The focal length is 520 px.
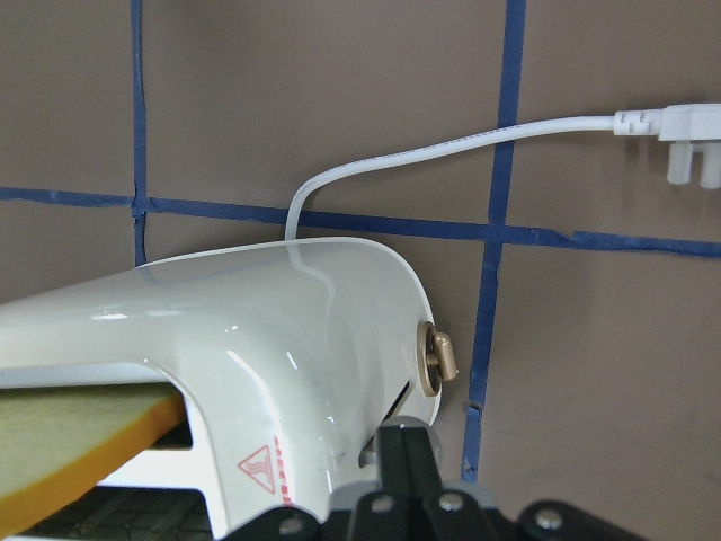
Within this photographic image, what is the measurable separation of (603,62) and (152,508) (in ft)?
0.998

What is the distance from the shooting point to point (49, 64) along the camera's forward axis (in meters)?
0.371

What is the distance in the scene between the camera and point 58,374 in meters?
0.199

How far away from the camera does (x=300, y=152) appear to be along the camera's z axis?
1.068 feet

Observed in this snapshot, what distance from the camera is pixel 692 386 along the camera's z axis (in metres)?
0.279

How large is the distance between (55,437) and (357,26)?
25.5 cm

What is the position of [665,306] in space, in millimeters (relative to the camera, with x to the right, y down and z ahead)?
(160, 19, 277)

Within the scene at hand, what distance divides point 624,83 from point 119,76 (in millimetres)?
314

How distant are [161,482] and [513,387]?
0.654 ft

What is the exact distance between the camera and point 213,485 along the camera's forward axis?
187 millimetres

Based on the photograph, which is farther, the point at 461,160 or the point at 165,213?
the point at 165,213

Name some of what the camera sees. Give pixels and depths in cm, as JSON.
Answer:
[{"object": "round knob", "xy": [434, 358], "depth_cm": 27.1}]

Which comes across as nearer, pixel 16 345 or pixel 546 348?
pixel 16 345

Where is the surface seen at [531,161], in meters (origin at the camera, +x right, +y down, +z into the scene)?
(0.092, -0.059, 0.285)

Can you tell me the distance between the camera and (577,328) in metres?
0.293

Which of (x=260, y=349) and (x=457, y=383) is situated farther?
(x=457, y=383)

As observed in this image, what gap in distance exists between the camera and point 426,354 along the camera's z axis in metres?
0.263

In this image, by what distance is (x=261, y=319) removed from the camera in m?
0.181
